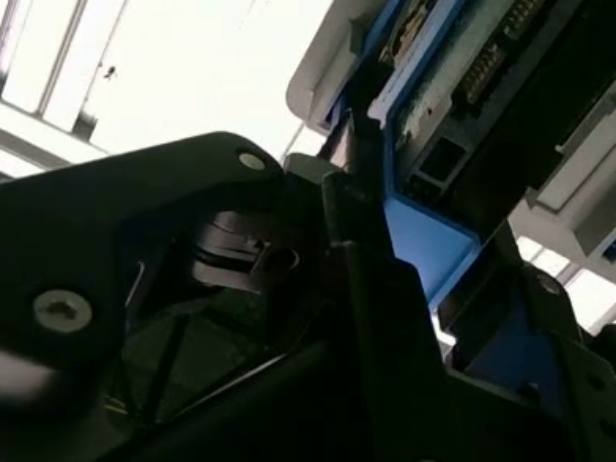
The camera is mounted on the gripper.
what is distance of the spot at pixel (547,300) to the camera

Approx. 11.5 centimeters.

what is distance of the spot at pixel (76,380) to the camera

Approx. 6.5 centimeters.

what is distance of the spot at pixel (163,361) to the camera

Approx. 128.5 centimeters.

